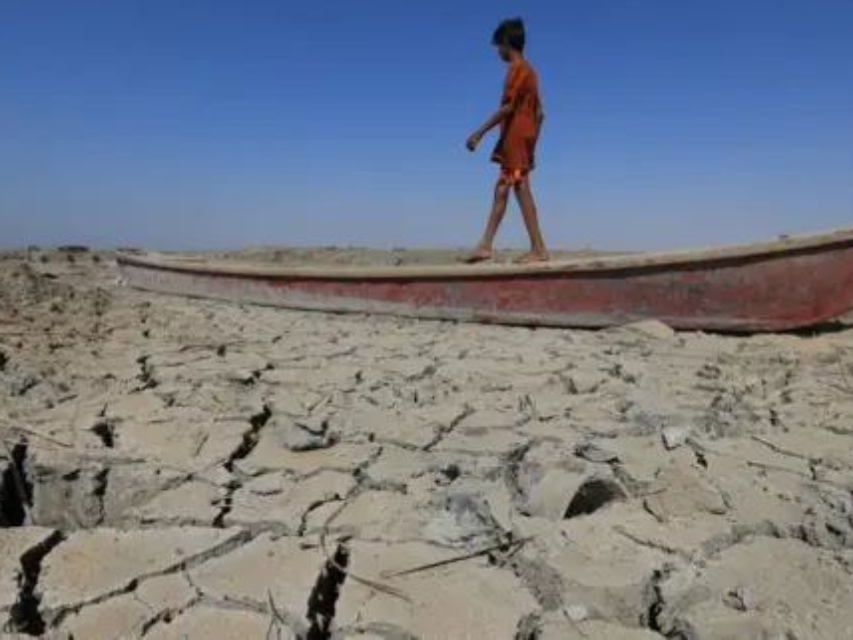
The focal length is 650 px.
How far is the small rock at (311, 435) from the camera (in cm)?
189.5
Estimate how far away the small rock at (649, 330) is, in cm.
360.0
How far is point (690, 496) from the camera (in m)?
1.55
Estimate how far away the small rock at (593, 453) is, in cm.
177.3
